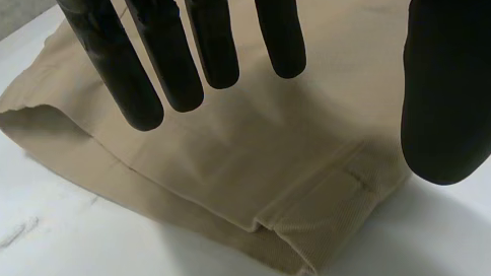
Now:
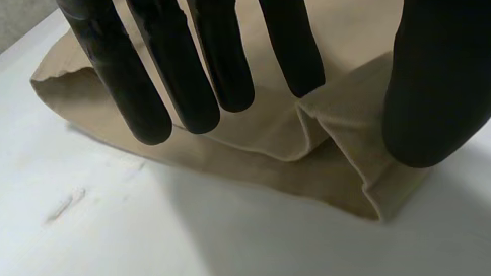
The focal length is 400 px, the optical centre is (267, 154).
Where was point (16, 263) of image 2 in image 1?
out of view
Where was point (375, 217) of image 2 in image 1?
[285, 267]
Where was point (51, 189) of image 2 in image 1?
[5, 215]
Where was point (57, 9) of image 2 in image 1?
[28, 23]
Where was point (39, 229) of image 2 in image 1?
out of view
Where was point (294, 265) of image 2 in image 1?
out of view
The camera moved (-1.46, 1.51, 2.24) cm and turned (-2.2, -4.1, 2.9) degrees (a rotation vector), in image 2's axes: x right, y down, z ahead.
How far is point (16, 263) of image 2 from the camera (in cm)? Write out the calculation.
Match in image 1: out of view, so can't triangulate
Estimated depth ≈ 19.5 cm
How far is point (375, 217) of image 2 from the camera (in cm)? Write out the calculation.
Match in image 1: (285, 267)
Lens distortion: small
With the camera's turn undone = (285, 267) rotated by (2.2, 4.1, -2.9) degrees = (319, 249)
Shift in x = 319 - 375 = -56 px
Pixels from centre = 319 - 267 = 52 px
Depth = (focal length × move right - pixels from centre × move ahead) / shift = (400 × (-1.46) - 52 × 2.24) / (-56) = (-584 - 116.48) / (-56) = -700.48 / (-56) = 12.5 cm
